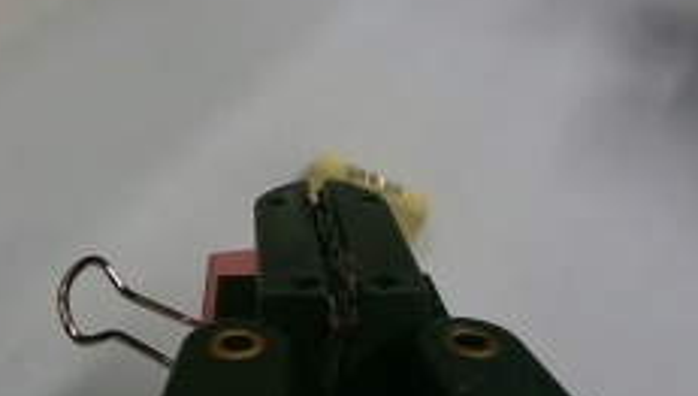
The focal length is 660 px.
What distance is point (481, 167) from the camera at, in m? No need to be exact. I'd estimate 0.27 metres.
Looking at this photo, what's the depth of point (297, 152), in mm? 246 millimetres from the camera.
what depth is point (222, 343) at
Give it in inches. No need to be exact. 3 inches.
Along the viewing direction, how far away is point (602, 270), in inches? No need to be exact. Maybe 10 inches.
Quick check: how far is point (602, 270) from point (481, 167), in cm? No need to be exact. The distance is about 6 centimetres.
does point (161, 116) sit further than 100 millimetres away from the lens Yes
